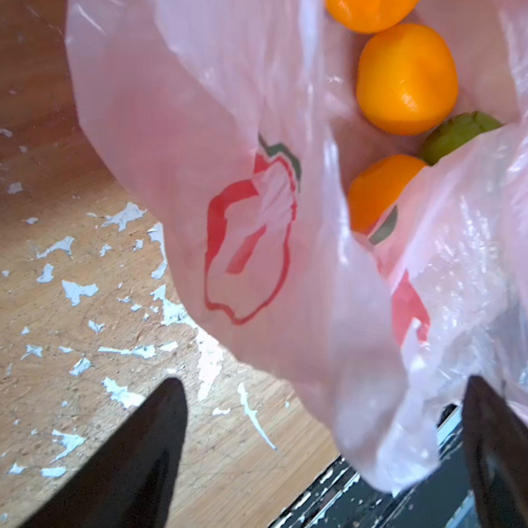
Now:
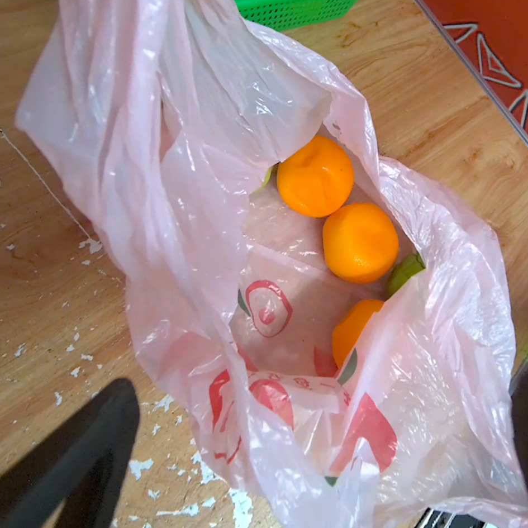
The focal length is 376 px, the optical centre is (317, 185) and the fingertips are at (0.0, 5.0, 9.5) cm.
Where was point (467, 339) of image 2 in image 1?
out of view
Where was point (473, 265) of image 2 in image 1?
out of view
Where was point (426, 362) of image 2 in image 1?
[472, 241]
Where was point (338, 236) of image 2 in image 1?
[388, 61]
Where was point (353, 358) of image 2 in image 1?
[392, 216]
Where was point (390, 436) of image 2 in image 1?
[423, 317]
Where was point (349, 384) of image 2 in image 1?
[384, 246]
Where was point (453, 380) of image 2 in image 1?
out of view
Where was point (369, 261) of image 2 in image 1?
[420, 104]
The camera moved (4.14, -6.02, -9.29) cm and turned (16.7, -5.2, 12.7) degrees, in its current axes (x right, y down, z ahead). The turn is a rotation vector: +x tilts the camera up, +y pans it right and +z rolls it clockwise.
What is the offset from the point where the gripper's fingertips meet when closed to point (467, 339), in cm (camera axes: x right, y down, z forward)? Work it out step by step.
In image 1: out of view, so can't triangulate
Estimated depth ~ 25.9 cm
Right of the camera ~ 10.4 cm
Down from the camera ~ 10.0 cm
Offset = (right, down, depth) - fingertips = (10.4, 10.0, 25.9) - (0.0, 5.0, 9.5) = (10.4, 5.0, 16.4) cm
Between the fingers? no
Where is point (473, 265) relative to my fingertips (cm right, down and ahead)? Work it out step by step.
In image 1: out of view, so can't triangulate
Estimated depth ~ 28.4 cm
Right of the camera ~ 11.8 cm
Down from the camera ~ 5.6 cm
Offset = (right, down, depth) - fingertips = (11.8, 5.6, 28.4) - (0.0, 5.0, 9.5) = (11.8, 0.6, 18.9) cm
Between the fingers? no
